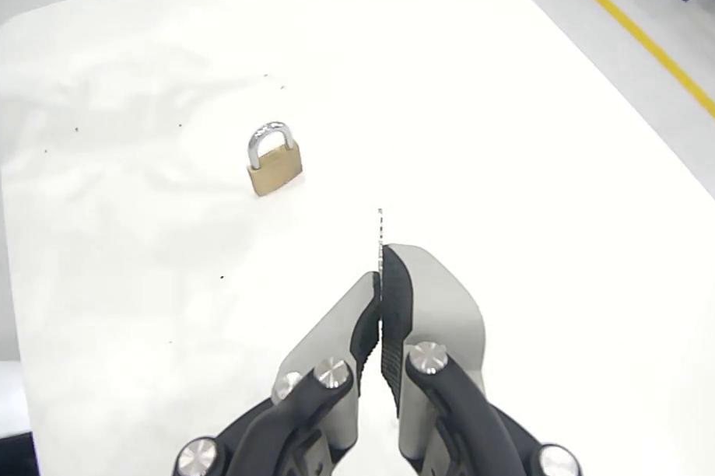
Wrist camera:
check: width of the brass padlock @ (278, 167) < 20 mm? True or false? false
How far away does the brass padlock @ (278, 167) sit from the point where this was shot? It's about 295 mm away.
